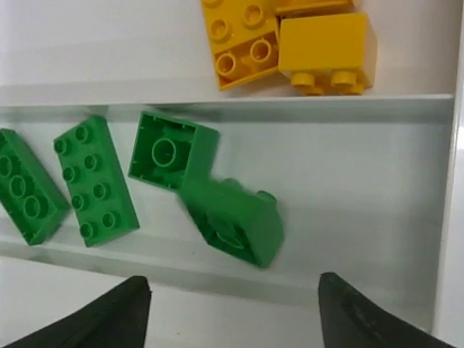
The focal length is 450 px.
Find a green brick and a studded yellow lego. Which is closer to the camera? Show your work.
Green brick: at (92, 175), depth ≈ 23.3 cm
Studded yellow lego: at (328, 53), depth ≈ 16.0 cm
Depths: 16.0 < 23.3
Closer to the camera: studded yellow lego
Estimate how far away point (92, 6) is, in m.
0.24
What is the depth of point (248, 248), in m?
0.19
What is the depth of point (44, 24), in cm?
25.3
